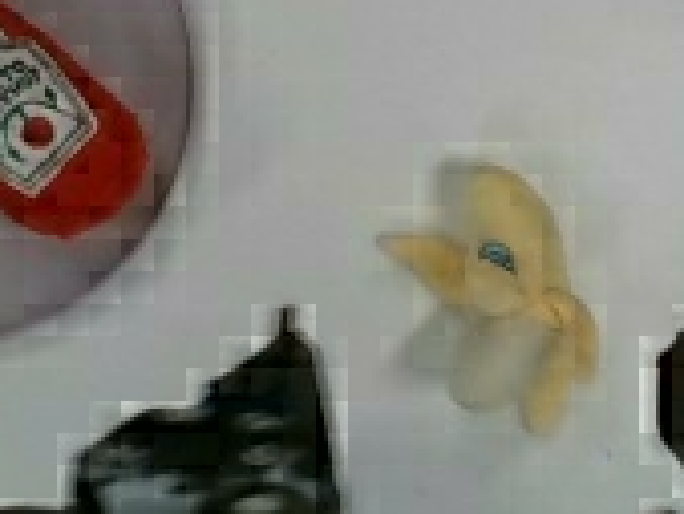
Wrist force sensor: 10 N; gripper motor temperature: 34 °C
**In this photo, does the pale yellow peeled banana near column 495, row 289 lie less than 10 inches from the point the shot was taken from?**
no

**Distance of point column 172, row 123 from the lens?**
21 inches

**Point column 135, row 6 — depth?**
21 inches

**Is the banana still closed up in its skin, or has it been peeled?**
Partly peeled

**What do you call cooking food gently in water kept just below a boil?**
Simmering

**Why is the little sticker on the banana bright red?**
It isn't red; it's blue

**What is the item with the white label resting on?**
A round, plate-like surface

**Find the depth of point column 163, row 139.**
21 inches

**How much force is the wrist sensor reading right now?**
10 N

